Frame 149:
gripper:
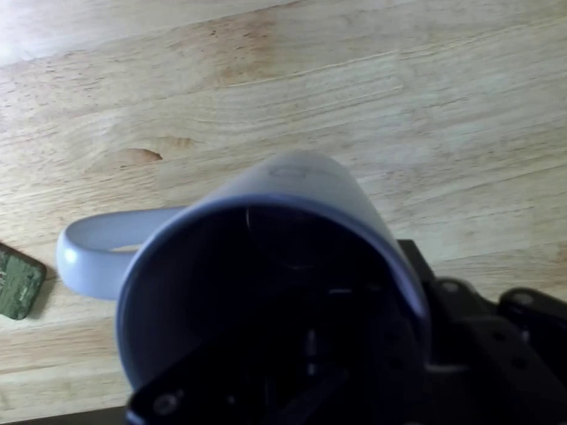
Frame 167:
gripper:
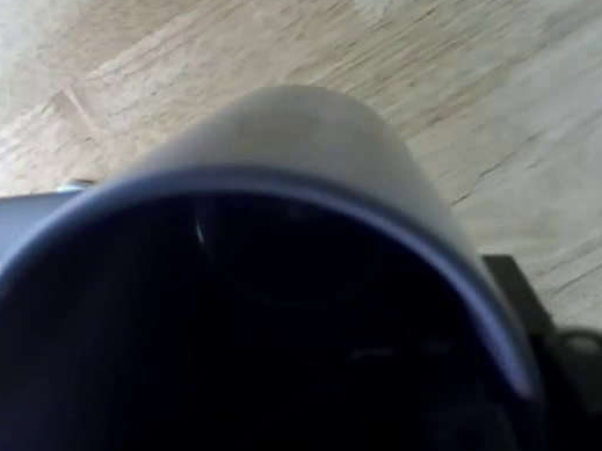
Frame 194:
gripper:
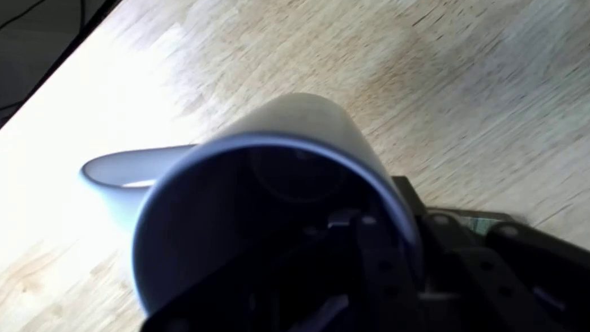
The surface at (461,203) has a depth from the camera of 13 in.
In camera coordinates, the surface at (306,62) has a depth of 12 in.
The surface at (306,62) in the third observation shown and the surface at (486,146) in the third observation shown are 6 in apart.
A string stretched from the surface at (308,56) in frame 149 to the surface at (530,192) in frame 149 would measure 9 in.
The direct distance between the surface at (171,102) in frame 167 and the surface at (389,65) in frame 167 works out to 4 in.
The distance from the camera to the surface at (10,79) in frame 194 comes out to 42 in.
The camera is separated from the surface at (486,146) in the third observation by 13 in.
